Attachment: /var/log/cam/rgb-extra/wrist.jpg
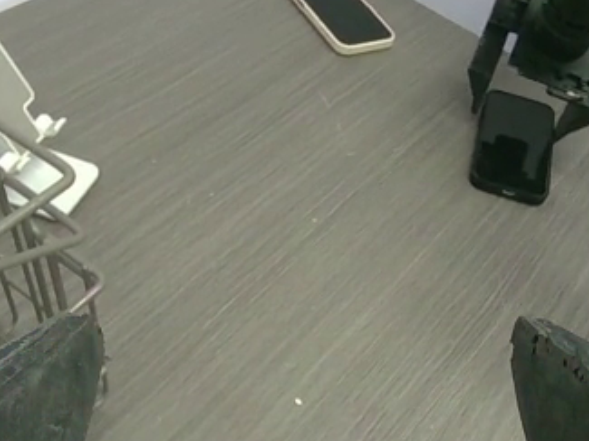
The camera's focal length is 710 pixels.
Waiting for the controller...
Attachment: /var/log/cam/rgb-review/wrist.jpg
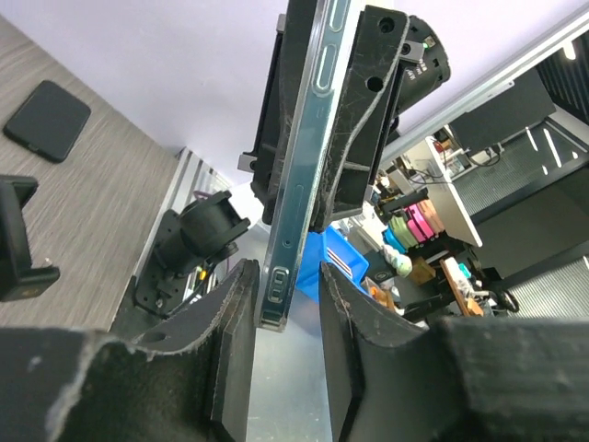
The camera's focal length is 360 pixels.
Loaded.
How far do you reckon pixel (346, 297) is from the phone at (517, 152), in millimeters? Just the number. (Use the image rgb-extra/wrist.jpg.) 251
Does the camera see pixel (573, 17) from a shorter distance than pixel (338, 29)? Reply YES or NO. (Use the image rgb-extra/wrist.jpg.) YES
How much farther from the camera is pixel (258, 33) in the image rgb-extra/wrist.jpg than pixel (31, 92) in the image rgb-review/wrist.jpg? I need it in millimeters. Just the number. 261
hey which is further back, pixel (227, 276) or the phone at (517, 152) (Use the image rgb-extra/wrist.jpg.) phone at (517, 152)
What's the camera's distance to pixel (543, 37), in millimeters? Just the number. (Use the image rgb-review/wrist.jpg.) 650
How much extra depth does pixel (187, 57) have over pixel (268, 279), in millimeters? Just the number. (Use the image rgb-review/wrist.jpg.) 530
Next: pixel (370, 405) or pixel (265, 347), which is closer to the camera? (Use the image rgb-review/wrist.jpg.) pixel (370, 405)
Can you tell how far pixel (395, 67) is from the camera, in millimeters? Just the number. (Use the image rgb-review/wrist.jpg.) 187
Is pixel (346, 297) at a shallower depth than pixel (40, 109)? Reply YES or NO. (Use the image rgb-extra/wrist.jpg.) YES
